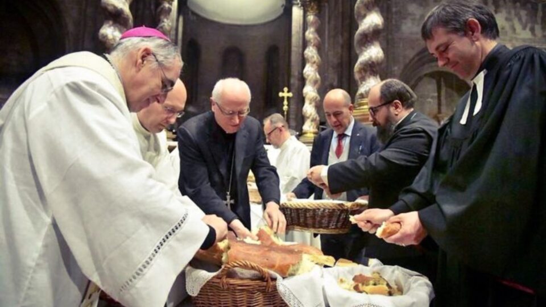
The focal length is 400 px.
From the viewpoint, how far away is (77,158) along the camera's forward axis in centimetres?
135

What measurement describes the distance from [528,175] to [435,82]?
10.8 metres

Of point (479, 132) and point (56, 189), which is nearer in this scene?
point (56, 189)

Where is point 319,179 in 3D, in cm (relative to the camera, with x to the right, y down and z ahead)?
(33, 19, 289)

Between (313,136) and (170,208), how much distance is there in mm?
7697

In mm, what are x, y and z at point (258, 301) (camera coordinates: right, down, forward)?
(-56, 570, 1557)

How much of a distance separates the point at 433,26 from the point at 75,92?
1.62 m

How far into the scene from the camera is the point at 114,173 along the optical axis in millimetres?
1361

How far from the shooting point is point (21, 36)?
34.0 ft

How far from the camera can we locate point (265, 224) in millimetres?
2902

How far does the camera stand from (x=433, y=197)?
2.05 m

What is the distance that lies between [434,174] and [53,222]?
5.84 feet

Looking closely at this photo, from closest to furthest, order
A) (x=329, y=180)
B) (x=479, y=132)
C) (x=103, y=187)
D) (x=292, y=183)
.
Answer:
1. (x=103, y=187)
2. (x=479, y=132)
3. (x=329, y=180)
4. (x=292, y=183)

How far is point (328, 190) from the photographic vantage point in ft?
9.27

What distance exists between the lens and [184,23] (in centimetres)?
1419

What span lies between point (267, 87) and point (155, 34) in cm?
1345

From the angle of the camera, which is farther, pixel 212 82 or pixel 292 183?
pixel 212 82

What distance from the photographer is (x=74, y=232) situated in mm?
1363

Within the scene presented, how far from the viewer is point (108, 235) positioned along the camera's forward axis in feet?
4.42

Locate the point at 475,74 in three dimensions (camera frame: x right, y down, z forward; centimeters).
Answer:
(99, -39, 197)

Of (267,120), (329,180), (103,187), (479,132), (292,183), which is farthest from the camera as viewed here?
(267,120)

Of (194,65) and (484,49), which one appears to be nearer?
(484,49)

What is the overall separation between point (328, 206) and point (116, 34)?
20.8 feet
